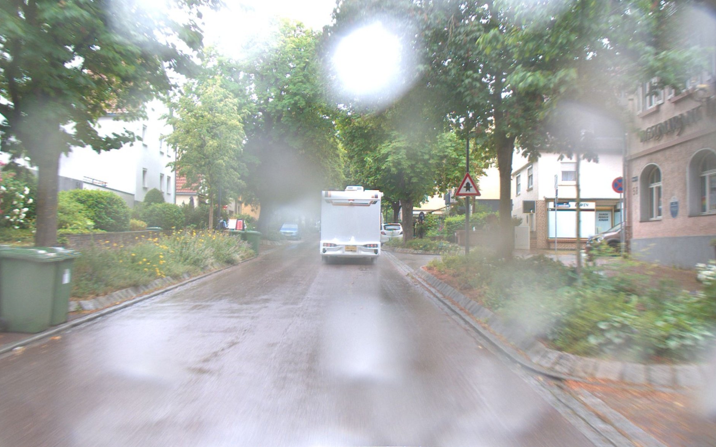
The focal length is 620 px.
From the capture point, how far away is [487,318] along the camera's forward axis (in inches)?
371

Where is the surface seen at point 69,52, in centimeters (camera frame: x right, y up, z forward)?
(-454, 257, 973)

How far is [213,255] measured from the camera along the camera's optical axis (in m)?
19.3

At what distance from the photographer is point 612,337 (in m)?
6.35

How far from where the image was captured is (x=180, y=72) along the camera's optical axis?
11.4 m

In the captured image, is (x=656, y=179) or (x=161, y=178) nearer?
(x=656, y=179)

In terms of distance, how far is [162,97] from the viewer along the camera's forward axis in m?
13.2

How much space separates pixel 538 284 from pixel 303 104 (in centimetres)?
2715

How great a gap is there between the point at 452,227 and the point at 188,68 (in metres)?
33.2

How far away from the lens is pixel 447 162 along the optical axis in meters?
32.5

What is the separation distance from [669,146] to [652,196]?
2376 mm

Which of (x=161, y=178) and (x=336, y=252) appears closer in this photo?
(x=336, y=252)

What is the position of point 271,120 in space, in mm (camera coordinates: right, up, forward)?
(-5471, 6250, 39181)

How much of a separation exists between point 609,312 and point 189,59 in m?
8.61

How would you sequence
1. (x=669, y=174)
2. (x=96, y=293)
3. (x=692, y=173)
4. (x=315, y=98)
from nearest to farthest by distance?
1. (x=96, y=293)
2. (x=692, y=173)
3. (x=669, y=174)
4. (x=315, y=98)

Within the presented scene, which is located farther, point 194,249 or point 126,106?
point 194,249

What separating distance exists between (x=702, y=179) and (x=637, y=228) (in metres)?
3.77

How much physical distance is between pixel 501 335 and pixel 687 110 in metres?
12.9

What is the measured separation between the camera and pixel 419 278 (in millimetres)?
17402

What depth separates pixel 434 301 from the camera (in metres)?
12.3

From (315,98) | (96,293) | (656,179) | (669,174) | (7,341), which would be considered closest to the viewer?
(7,341)

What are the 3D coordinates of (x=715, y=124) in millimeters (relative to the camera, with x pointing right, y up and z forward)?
(9485, 2513, 16220)

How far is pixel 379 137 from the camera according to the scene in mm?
32567
